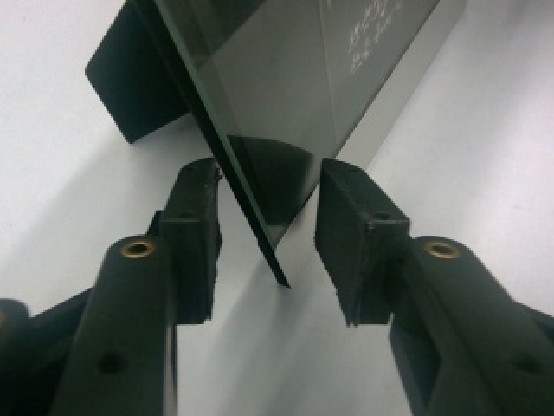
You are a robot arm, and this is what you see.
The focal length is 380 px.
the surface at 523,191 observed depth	141 mm.
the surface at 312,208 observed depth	108 mm.
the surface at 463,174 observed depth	145 mm.
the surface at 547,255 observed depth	130 mm.
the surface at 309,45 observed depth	80 mm.
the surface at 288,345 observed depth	118 mm.
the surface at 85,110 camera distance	163 mm.
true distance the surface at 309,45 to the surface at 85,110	126 mm.
